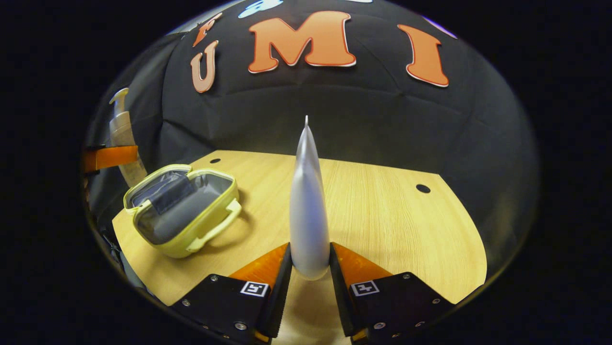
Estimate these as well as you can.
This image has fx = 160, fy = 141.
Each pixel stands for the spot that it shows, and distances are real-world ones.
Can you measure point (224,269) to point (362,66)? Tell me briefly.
About 26.1 inches.
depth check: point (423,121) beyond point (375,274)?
Yes
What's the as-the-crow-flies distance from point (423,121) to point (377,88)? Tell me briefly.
Just about 7.9 inches.
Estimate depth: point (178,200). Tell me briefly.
Its depth is about 13.0 inches.
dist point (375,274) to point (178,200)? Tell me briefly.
My estimate is 19.4 inches.
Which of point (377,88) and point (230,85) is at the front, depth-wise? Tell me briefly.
point (377,88)
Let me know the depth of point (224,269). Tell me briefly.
Looks like 8.1 inches.
